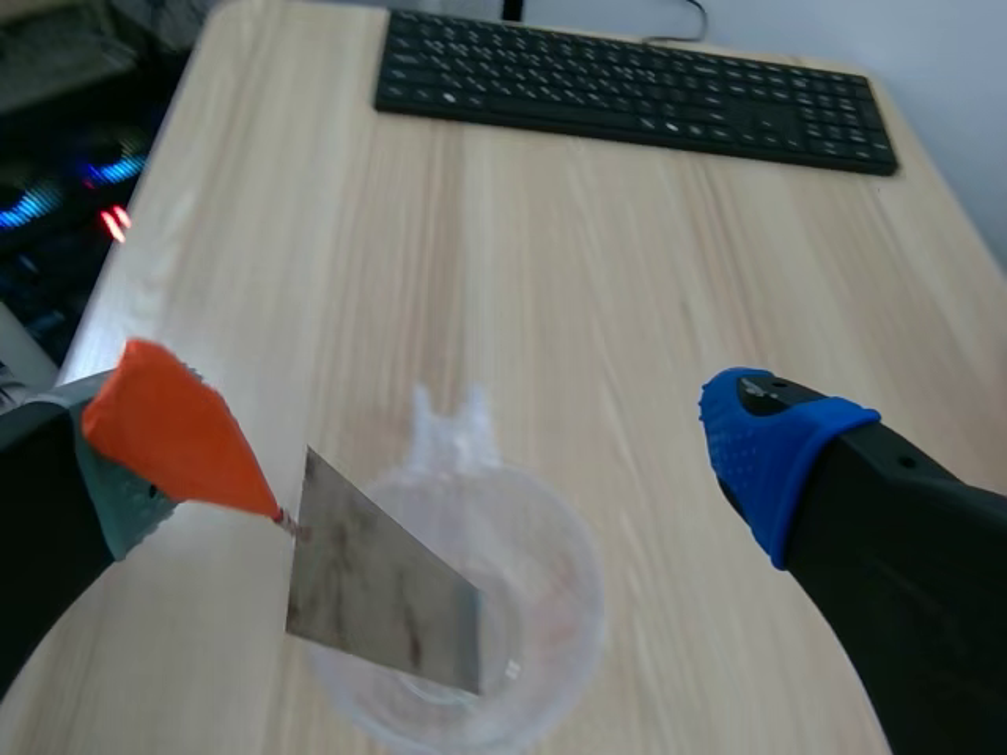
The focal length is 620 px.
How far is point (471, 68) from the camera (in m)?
0.464
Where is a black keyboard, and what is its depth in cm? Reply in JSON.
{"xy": [630, 88], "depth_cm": 47.8}
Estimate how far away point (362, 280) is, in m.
0.360
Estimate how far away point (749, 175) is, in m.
0.463
